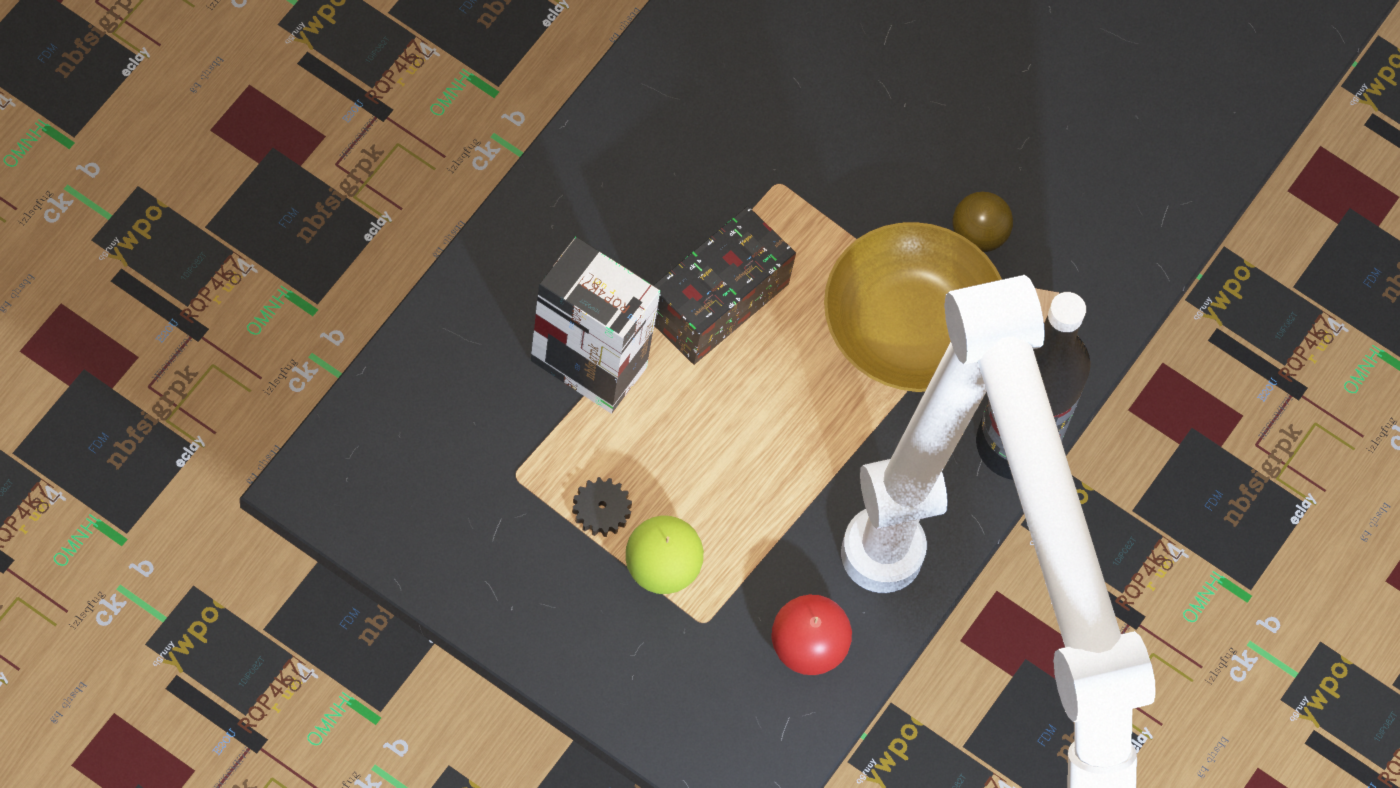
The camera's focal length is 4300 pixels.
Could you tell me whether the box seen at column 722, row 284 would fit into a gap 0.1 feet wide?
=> No
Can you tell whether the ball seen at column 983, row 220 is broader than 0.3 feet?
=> No
